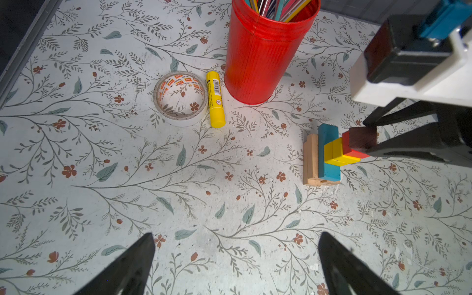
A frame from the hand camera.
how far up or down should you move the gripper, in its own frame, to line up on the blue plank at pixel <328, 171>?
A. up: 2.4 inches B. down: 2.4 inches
B
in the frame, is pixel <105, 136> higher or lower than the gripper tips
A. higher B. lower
A
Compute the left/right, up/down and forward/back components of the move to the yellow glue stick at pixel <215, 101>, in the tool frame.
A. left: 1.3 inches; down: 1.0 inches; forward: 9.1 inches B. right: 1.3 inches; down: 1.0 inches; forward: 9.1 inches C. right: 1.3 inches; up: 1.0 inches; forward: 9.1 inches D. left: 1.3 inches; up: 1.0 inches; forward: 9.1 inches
D
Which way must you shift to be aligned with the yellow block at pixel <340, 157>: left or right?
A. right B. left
A
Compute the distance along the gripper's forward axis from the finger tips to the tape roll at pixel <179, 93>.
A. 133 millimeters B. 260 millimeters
B
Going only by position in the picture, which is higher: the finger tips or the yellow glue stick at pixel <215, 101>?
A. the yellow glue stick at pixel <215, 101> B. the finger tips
A
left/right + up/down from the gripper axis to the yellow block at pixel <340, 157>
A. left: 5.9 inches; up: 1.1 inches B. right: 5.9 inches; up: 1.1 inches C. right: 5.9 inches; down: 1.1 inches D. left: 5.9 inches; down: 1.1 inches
C
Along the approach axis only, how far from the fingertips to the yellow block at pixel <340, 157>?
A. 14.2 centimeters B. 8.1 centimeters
A
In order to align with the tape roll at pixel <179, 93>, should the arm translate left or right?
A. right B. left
B
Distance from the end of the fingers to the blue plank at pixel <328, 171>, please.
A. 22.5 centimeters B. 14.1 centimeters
A
